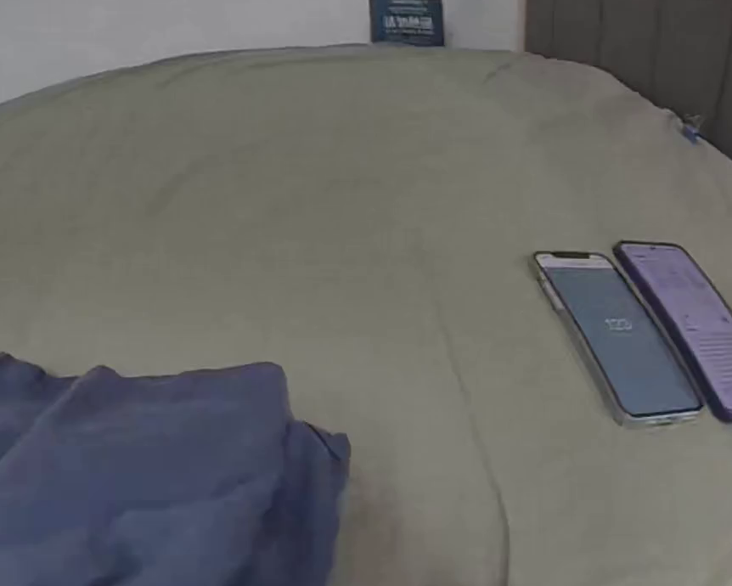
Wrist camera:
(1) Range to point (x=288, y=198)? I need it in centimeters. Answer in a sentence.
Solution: Seen from the camera, point (x=288, y=198) lies at a depth of 38.3 centimetres.
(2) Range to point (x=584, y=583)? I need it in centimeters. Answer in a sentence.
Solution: Seen from the camera, point (x=584, y=583) lies at a depth of 17.8 centimetres.
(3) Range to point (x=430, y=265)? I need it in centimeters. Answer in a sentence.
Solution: Seen from the camera, point (x=430, y=265) lies at a depth of 33.0 centimetres.
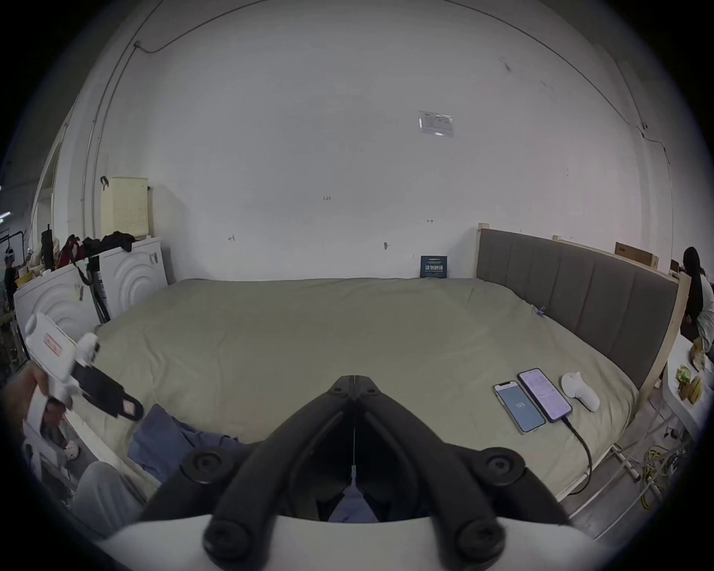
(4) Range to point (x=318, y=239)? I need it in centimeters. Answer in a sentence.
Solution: Seen from the camera, point (x=318, y=239) lies at a depth of 120.0 centimetres.
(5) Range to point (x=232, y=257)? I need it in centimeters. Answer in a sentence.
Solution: Seen from the camera, point (x=232, y=257) lies at a depth of 121.6 centimetres.
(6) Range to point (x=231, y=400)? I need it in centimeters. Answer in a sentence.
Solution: Seen from the camera, point (x=231, y=400) lies at a depth of 34.2 centimetres.
